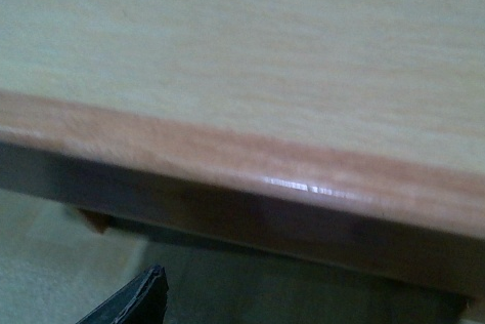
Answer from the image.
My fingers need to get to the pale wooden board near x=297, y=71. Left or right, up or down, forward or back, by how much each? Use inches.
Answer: Left: 0.3 inches, up: 1.0 inches and forward: 4.2 inches
